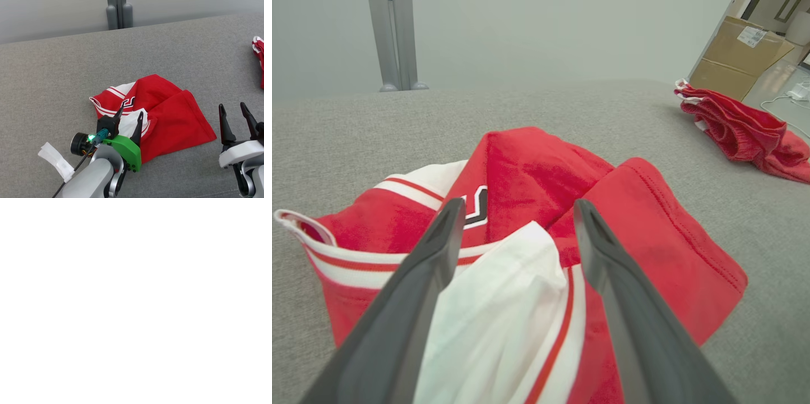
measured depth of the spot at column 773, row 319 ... 23 cm.
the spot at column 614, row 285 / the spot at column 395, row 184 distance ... 15 cm.
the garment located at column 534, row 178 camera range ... 18 cm.
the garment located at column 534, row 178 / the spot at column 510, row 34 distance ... 57 cm.
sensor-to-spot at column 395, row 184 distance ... 17 cm.
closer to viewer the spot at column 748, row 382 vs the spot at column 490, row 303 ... The spot at column 490, row 303.
